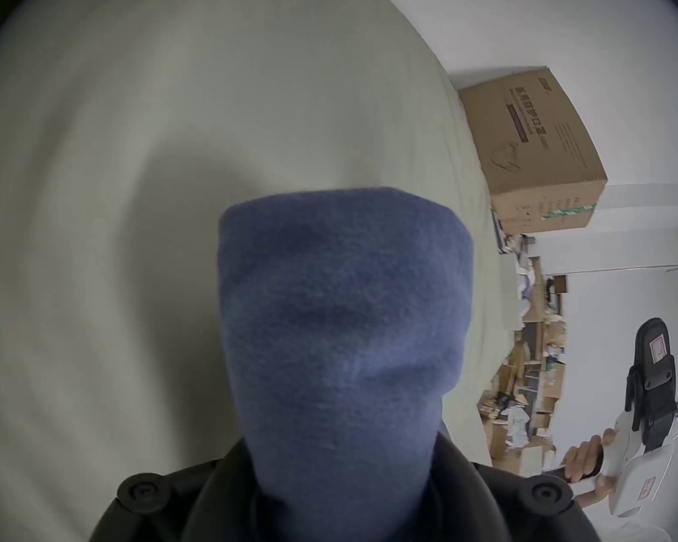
Operator: Estimate the distance from the camera to the surface at (x=378, y=183).
Robot: 191 mm.
Operator: Estimate the real-world distance between the surface at (x=358, y=120) and the surface at (x=152, y=268).
Robot: 186 mm.
Operator: distance camera the surface at (x=483, y=342)
Robot: 437 mm.
Operator: what is distance of the surface at (x=218, y=207) to the camera
Robot: 97 mm.
Operator: I need to know which of the surface at (x=358, y=120) and the surface at (x=152, y=268) is farther from the camera.
Robot: The surface at (x=358, y=120).
Operator: Please tell me the depth of the surface at (x=375, y=167) as seen from the camera.
Robot: 192 mm.
Operator: How far apart, point to point, are the surface at (x=513, y=419) and the surface at (x=375, y=167)?
Robot: 2811 mm.
Operator: i need the depth for the surface at (x=513, y=419)
Robot: 1734 mm.
